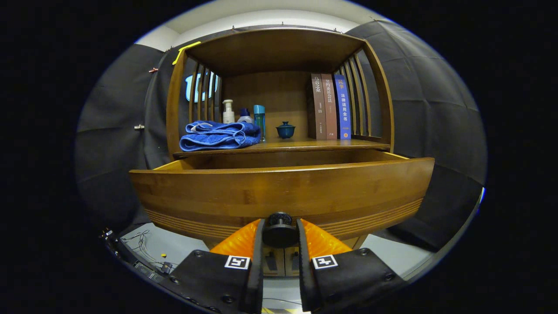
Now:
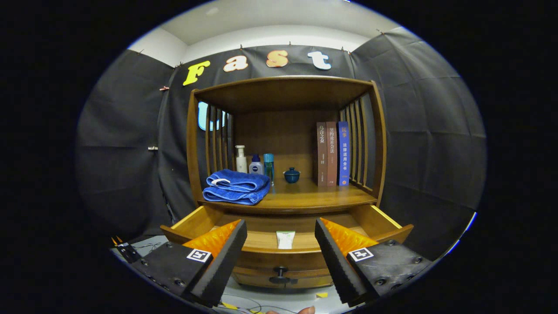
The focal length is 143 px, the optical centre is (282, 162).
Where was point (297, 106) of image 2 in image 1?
[289, 63]
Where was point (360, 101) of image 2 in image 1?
[355, 58]
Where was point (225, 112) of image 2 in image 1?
[213, 73]
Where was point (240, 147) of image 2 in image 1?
[228, 101]
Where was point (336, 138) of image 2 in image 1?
[333, 89]
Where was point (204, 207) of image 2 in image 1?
[180, 161]
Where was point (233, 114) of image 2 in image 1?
[223, 76]
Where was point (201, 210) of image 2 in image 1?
[176, 164]
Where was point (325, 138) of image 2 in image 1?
[321, 88]
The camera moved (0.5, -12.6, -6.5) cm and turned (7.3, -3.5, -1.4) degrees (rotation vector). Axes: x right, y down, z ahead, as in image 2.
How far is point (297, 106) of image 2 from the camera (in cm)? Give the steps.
Match in image 1: (289, 63)
Lens distortion: too large to triangulate
Depth by eye ≈ 55.9 cm
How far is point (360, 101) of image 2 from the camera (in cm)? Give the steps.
Match in image 1: (355, 58)
Lens distortion: too large to triangulate
Depth by eye ≈ 39.7 cm
